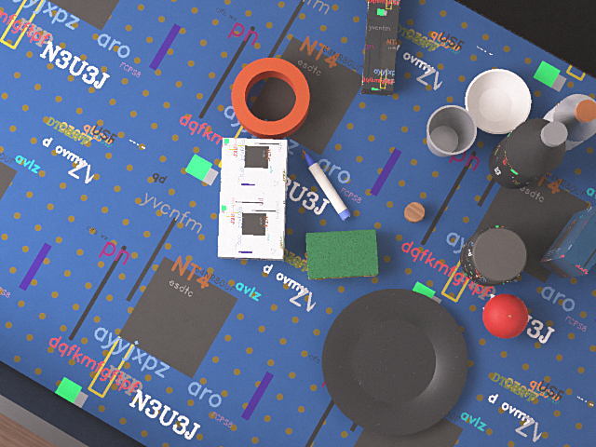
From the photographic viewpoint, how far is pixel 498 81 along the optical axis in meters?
1.77

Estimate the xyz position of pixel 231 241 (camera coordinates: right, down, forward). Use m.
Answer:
(-0.096, 0.026, 1.701)

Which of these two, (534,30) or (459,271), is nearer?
(459,271)

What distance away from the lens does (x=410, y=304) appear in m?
1.74

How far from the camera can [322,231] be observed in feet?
5.79

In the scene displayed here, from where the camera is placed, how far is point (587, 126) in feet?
5.34

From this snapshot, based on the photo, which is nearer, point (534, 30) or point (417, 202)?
point (417, 202)

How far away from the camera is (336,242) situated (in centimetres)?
172.4

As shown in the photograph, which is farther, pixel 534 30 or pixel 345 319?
pixel 534 30

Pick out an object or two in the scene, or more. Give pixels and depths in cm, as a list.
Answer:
- marker (327, 187): 175.5 cm
- jar (494, 256): 163.9 cm

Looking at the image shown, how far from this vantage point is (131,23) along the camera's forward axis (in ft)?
5.88

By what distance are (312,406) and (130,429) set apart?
27.1 centimetres

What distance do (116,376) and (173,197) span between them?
27.9 centimetres

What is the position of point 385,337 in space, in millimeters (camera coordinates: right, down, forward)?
(129, 169, 1748)

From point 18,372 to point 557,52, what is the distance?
1.38 meters

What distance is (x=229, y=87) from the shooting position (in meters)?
1.78

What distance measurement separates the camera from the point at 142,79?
178.6cm

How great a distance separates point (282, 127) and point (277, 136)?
0.03 metres
